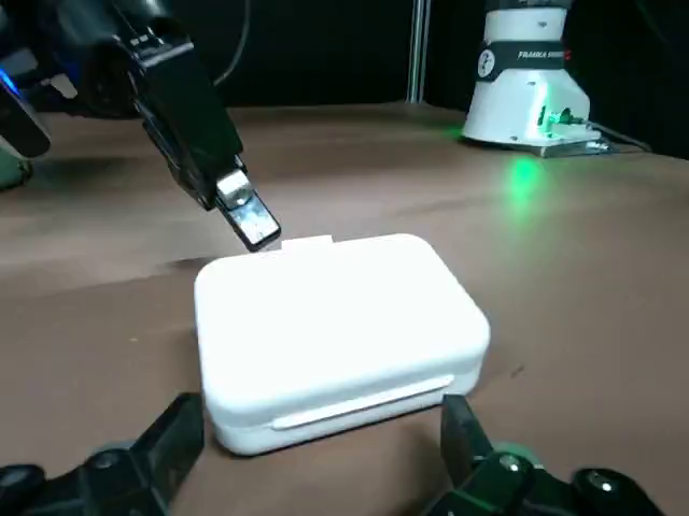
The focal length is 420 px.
Quick one: pixel (64,33) nearer the lens than pixel (482,413)?
No.
Does pixel (157,348) lie farther from the camera than the box near (339,328)?
Yes.
Tell me the distance between pixel (285,373) and the box near (339,328). [centimetres]
2.5 centimetres.
Depth of pixel (139,232) from the viewer in centimetres?
33.4 centimetres.
Let me know the depth of pixel (347,488). [centimetres]
13.7 centimetres.
How much deeper does pixel (620,349) sit in the image than pixel (285,373) in centimetres?
6.5 centimetres.
Pixel (347,488) to pixel (620,349), how far in centimetres?
15.3 centimetres.
